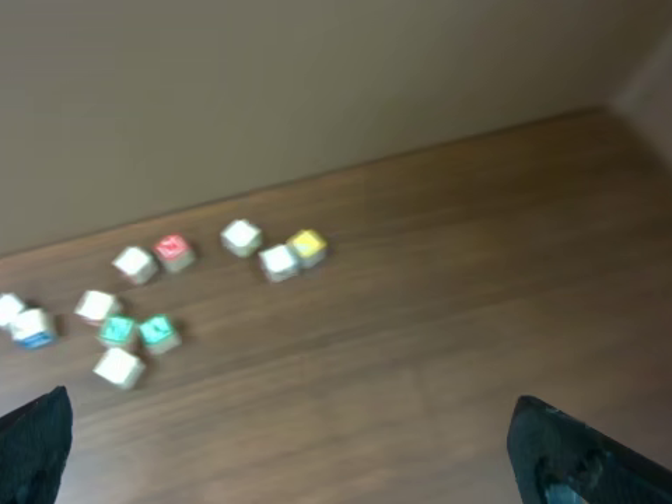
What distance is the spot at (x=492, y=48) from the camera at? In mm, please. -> ~569 mm
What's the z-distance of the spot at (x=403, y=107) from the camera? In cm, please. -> ~59.8 cm
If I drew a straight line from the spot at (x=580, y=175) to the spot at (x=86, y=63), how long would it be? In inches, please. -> ~25.7 in
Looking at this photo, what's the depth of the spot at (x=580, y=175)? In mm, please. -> ~688 mm
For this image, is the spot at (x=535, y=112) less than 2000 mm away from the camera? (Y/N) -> Y
